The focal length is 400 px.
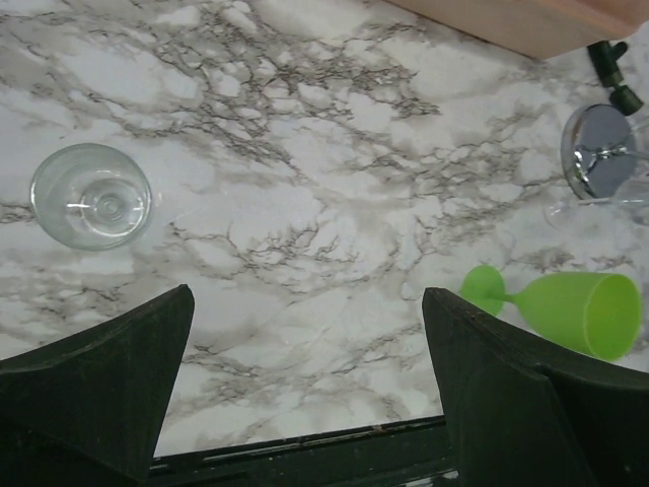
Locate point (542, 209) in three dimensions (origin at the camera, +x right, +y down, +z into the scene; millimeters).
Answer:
(305, -55, 561)

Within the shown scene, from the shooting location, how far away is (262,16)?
400 mm

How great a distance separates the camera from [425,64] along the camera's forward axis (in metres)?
0.478

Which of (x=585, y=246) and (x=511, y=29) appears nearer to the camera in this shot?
(x=511, y=29)

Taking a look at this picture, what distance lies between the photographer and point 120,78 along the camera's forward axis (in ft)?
1.153

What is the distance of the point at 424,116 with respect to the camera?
0.479m

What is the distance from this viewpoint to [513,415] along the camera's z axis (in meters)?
0.081

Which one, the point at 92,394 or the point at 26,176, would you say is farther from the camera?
the point at 26,176

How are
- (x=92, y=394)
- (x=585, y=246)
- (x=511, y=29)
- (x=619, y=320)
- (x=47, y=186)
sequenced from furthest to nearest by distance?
(x=585, y=246) > (x=511, y=29) > (x=619, y=320) > (x=47, y=186) > (x=92, y=394)

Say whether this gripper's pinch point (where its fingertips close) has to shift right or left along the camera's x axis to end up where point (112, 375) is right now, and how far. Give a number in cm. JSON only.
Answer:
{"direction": "left", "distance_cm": 4.4}

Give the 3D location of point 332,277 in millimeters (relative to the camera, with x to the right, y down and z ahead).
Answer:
(5, 32, 437)

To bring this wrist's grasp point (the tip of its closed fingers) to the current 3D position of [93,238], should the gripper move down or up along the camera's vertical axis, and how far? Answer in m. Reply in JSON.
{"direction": "up", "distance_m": 0.027}

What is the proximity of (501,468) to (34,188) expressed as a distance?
0.928ft

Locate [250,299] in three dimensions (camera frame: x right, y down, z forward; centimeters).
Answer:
(-7.7, 5.2, 40.2)

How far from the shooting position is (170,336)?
0.126m

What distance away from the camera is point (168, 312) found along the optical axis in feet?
0.409

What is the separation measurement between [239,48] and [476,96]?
0.303m

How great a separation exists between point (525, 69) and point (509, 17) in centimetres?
12.1

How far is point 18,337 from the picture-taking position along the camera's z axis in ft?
1.074

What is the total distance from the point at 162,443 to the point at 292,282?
0.645 feet

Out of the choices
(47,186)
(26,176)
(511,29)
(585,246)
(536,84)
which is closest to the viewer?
(47,186)

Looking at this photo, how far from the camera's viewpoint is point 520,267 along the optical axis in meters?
0.547

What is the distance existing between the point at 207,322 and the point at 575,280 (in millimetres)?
360

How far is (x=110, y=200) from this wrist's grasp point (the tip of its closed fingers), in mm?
254

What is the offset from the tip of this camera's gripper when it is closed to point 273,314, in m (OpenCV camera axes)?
(-0.050, 0.049, 0.263)

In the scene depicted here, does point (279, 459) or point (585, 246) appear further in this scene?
point (585, 246)

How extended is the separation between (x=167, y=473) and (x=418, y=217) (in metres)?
0.378
